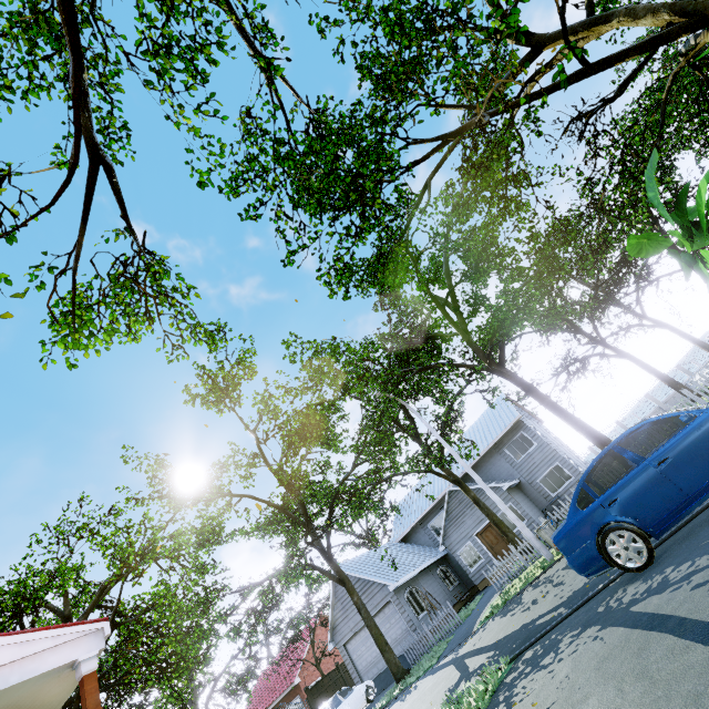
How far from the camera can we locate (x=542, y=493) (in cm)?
2492

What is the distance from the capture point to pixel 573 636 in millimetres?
5000

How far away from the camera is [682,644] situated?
9.49 feet

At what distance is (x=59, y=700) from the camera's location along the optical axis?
4566mm

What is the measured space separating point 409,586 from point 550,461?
1284 cm

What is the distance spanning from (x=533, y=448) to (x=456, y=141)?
23030mm

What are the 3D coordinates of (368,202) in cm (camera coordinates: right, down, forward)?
(27, -292, 679)

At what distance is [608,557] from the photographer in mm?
5414

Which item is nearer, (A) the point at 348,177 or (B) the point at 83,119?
(B) the point at 83,119

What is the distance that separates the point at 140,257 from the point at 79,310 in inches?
60.3

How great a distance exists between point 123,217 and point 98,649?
5989 mm

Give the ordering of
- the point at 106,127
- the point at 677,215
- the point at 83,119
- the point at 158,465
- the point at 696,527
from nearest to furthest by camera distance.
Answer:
the point at 677,215 → the point at 83,119 → the point at 696,527 → the point at 106,127 → the point at 158,465

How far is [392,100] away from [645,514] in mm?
9641

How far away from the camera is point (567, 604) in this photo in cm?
700

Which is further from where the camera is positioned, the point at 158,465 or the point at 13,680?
the point at 158,465

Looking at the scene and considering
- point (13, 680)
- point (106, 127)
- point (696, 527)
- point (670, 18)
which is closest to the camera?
point (13, 680)

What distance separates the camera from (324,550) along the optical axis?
1977 centimetres

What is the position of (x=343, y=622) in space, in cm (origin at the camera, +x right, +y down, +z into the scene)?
(-69, 1752, 2322)

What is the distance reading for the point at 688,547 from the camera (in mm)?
4535

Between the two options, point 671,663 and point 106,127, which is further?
point 106,127

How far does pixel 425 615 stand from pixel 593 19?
26.8 metres

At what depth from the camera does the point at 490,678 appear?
6453 millimetres

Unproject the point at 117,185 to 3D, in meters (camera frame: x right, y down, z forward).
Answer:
(-3.56, -2.54, 5.33)
